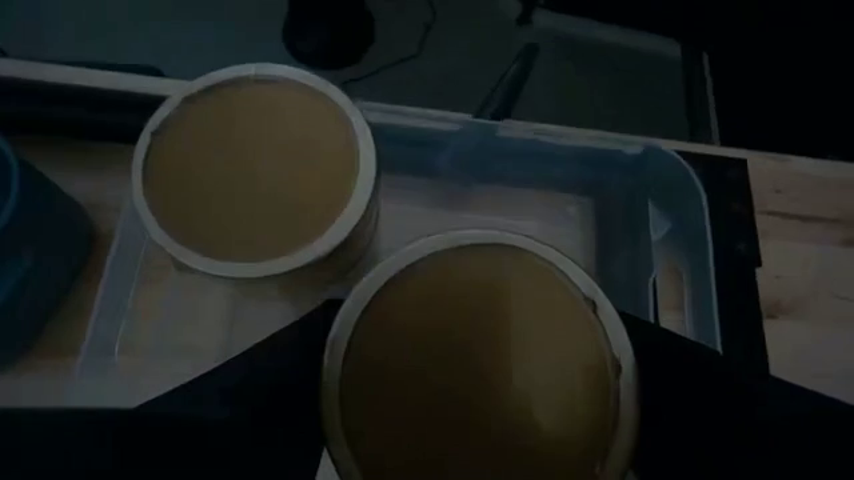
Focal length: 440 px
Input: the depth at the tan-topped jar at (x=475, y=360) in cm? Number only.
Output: 8.1
